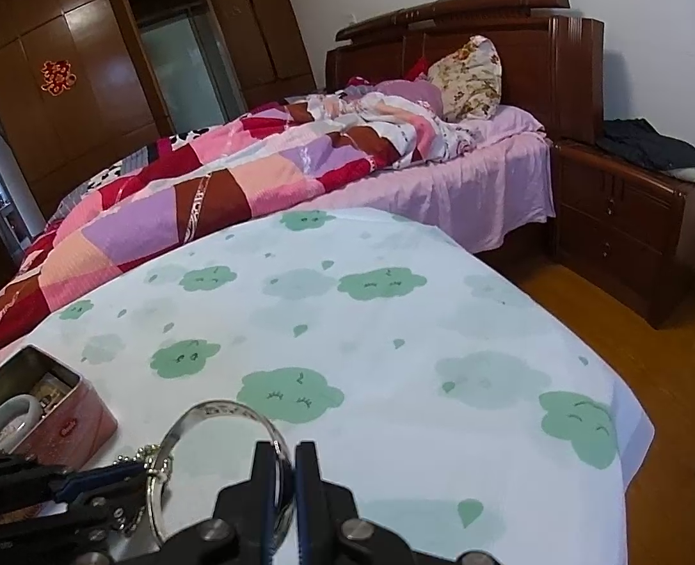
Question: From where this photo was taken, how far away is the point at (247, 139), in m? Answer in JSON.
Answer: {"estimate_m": 1.209}

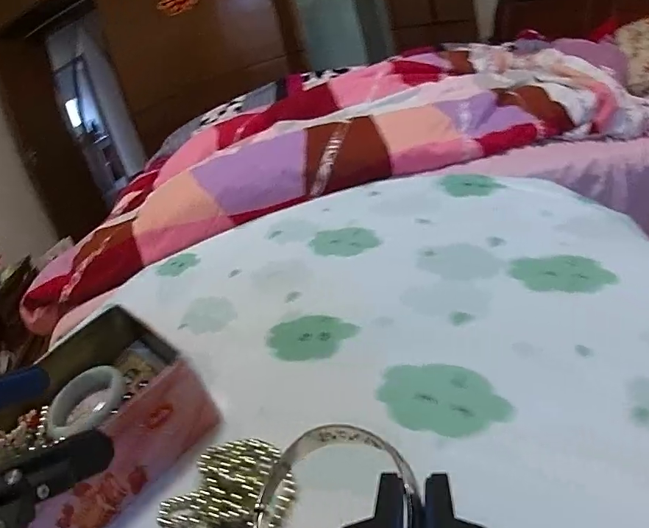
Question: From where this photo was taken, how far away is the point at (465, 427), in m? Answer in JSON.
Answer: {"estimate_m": 0.188}

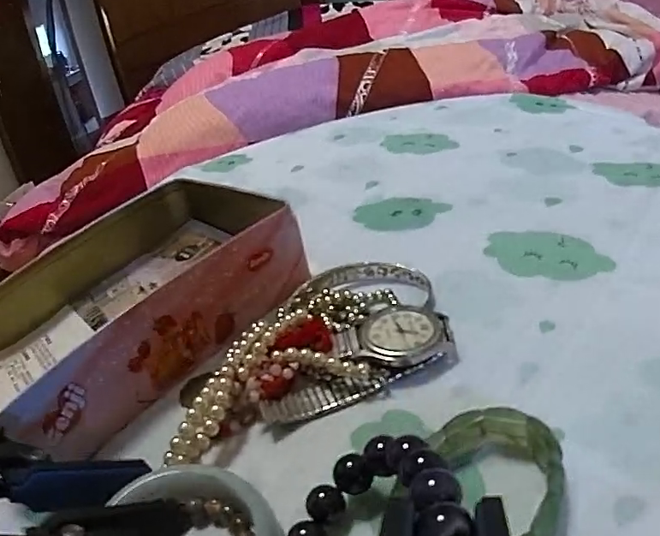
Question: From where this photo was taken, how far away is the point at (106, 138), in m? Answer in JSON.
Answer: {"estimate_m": 1.343}

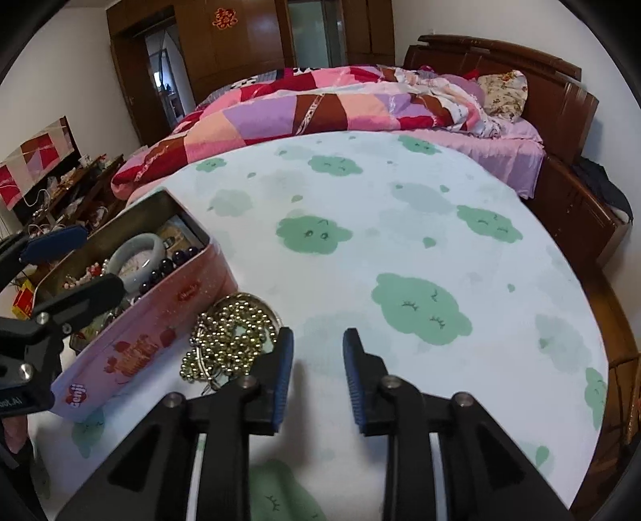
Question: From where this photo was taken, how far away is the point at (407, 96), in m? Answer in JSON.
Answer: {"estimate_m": 0.769}

